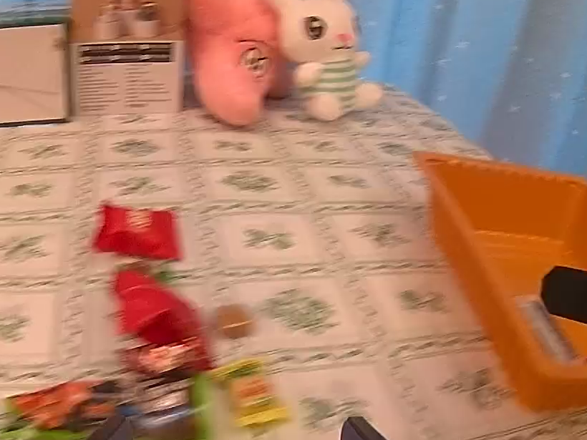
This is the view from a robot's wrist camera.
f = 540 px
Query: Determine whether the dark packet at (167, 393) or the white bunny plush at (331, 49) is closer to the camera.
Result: the dark packet
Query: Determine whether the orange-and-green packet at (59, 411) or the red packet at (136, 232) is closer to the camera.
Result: the orange-and-green packet
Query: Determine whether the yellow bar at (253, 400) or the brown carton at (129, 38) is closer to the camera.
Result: the yellow bar
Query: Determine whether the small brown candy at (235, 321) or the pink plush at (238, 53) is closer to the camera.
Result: the small brown candy
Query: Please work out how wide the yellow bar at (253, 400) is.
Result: 2.7 centimeters
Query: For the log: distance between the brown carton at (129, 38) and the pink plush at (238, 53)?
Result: 13.2 centimeters
